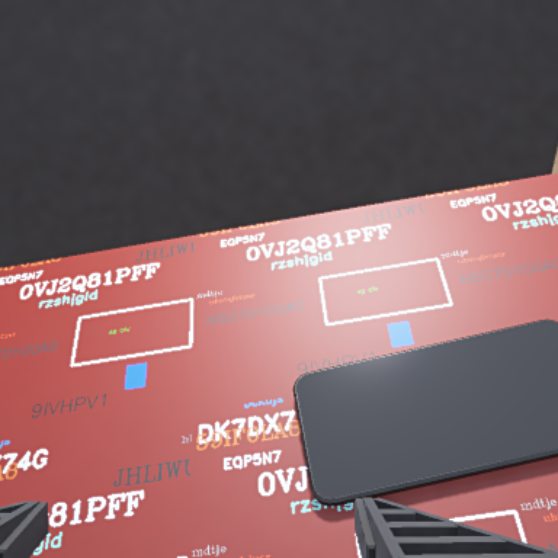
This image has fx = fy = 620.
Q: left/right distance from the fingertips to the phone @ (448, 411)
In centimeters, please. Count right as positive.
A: 10.0
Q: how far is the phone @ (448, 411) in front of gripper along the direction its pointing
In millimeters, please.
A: 181
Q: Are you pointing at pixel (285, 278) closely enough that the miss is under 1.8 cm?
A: No
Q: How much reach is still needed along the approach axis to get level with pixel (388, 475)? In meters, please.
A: 0.164
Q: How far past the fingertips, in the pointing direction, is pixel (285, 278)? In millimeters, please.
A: 269
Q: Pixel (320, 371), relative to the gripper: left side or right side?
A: right
